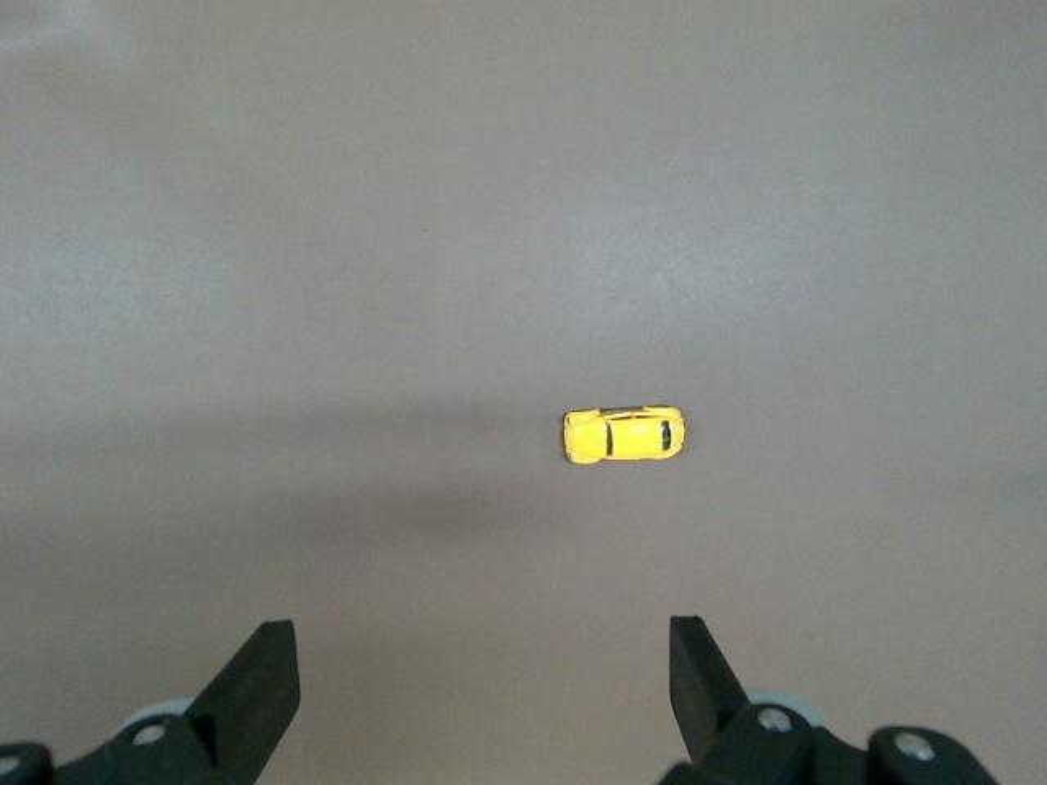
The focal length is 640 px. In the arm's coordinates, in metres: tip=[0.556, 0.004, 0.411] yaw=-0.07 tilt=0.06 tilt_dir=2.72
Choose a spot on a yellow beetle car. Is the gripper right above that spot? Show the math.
Yellow beetle car: pixel (630, 432)
Where the gripper would land: (538, 416)
Error right in the image ≈ 0.081 m
Error up in the image ≈ -0.011 m
Image right, in the arm's axes = (cos(yaw), sin(yaw)) = (cos(-0.07), sin(-0.07)) = (0.998, -0.070)
Image up, in the arm's axes = (-sin(yaw), cos(yaw)) = (0.070, 0.998)
Move = error right * image right + error up * image up = 0.081 * (0.998, -0.070) + (-0.011) * (0.070, 0.998) = (0.080, -0.017) m
Target = tip + move = (0.556, 0.004) + (0.080, -0.017) = (0.636, -0.013) m
Distance to move = sqrt(0.080^2 + (-0.017)^2) = 0.082 m
Lined up (within 0.02 m)? 0.082 >= 0.02, so no
